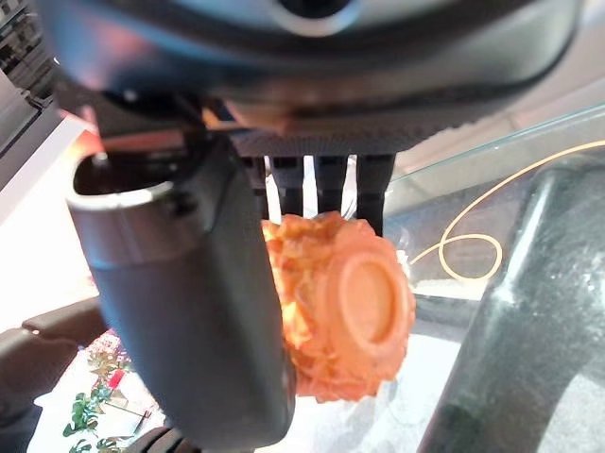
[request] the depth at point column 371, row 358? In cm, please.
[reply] Estimated at 10.1 centimeters.
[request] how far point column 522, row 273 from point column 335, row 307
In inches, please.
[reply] Just about 8.5 inches.
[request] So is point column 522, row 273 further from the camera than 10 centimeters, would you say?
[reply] yes
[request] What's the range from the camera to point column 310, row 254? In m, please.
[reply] That's 0.108 meters.
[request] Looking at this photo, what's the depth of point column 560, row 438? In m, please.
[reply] About 0.160 meters from the camera.
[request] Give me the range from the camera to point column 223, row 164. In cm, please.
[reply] 5.3 centimeters or so.
